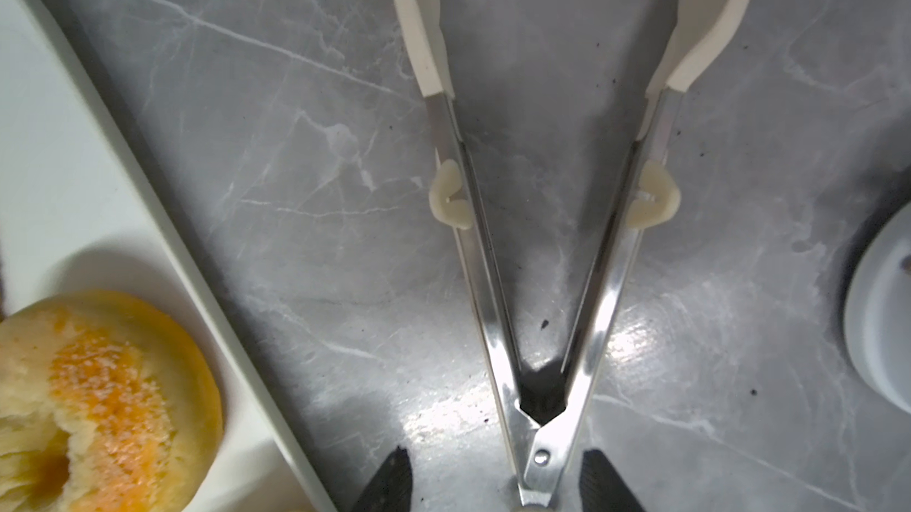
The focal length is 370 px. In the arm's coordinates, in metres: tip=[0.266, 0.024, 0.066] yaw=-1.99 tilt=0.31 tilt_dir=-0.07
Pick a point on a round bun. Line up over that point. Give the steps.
Round bun: at (95, 410)
Spot straight below the gripper: (500, 387)
Gap right in the picture ≈ -0.129 m
Gap up in the picture ≈ 0.000 m
Picture right, in the arm's axes = (cos(yaw), sin(yaw)) = (cos(-1.99), sin(-1.99)) = (-0.407, -0.913)
Picture up, in the arm's axes = (-sin(yaw), cos(yaw)) = (0.913, -0.407)
Move = gap right × picture right + gap up × picture up = -0.129 × (-0.407, -0.913) + 0.000 × (0.913, -0.407) = (0.053, 0.118) m
New position = tip + move = (0.266, 0.024) + (0.053, 0.118) = (0.319, 0.142) m
Distance to move = √(0.053² + 0.118²) = 0.129 m
Already lined up (within 0.02 m)? 0.129 ≥ 0.02, so no
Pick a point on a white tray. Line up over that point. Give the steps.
White tray: at (77, 224)
Spot straight below the gripper: (500, 387)
Gap right in the picture ≈ -0.169 m
Gap up in the picture ≈ 0.053 m
Picture right, in the arm's axes = (cos(yaw), sin(yaw)) = (cos(-1.99), sin(-1.99)) = (-0.407, -0.913)
Picture up, in the arm's axes = (-sin(yaw), cos(yaw)) = (0.913, -0.407)
Move = gap right × picture right + gap up × picture up = -0.169 × (-0.407, -0.913) + 0.053 × (0.913, -0.407) = (0.117, 0.133) m
New position = tip + move = (0.266, 0.024) + (0.117, 0.133) = (0.383, 0.157) m
Distance to move = √(0.117² + 0.133²) = 0.177 m
Already lined up (within 0.02 m)? 0.177 ≥ 0.02, so no
